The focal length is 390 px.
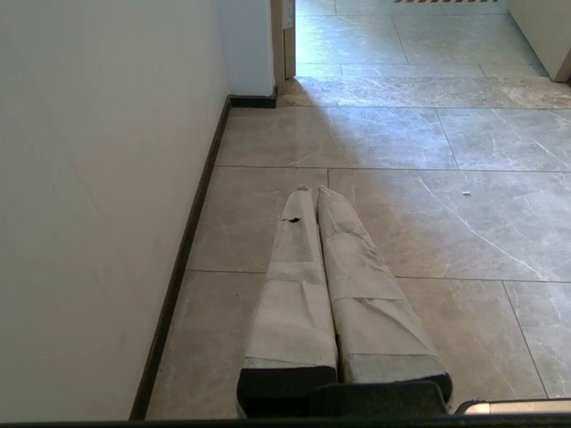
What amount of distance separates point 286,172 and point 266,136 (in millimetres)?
211

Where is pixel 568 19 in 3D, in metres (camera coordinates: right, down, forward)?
(1.087, -0.747, 1.511)

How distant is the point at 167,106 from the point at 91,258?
41.4cm

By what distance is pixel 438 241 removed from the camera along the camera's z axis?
100.8cm

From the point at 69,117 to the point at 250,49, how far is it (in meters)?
0.982

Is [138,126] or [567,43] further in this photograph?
[567,43]

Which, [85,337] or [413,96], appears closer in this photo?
[85,337]

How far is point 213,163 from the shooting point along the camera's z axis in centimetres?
124.8

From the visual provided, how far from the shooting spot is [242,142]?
1342 millimetres

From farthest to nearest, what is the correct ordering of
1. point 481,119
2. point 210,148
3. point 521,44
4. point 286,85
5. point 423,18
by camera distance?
1. point 423,18
2. point 521,44
3. point 286,85
4. point 481,119
5. point 210,148

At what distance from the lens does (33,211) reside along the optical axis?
0.434 m

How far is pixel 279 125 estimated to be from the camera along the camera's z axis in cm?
140.9

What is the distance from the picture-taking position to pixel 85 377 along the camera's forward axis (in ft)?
1.793

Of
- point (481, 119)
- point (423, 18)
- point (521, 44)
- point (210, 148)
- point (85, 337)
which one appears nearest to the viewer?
point (85, 337)

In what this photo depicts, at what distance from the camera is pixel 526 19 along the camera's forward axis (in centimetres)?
189.0

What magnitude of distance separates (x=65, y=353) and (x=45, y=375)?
4.2 centimetres

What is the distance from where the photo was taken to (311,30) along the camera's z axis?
204.3 cm

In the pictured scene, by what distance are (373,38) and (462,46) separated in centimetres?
42.0

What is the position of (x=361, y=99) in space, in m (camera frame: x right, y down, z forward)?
(0.297, -0.446, 1.526)

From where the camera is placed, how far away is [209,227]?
1061 mm

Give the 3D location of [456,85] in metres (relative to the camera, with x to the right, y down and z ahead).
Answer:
(0.692, -0.519, 1.585)

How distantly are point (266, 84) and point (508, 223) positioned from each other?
3.040 ft

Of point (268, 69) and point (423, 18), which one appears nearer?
point (268, 69)
